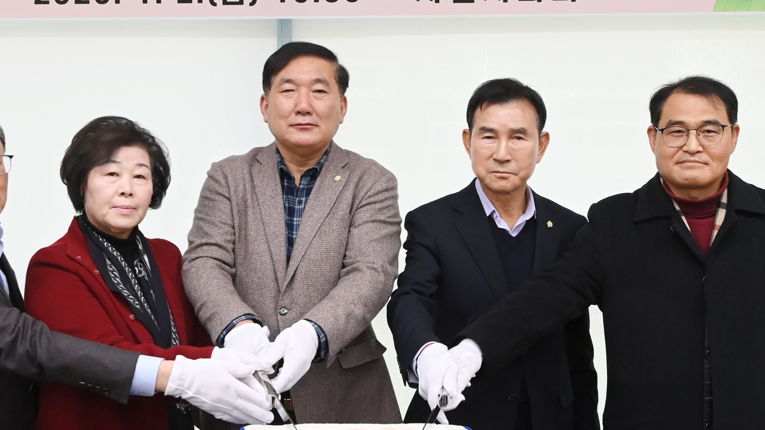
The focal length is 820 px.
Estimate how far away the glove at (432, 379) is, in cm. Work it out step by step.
Endpoints: (442, 343), (430, 410)
Actual span ≈ 12.7 cm
Span in pixels = sqrt((442 - 430)^2 + (410 - 343)^2) = 68 px
Depth = focal length * actual span / span in pixels = 820 * 12.7 / 68 = 153.1 cm
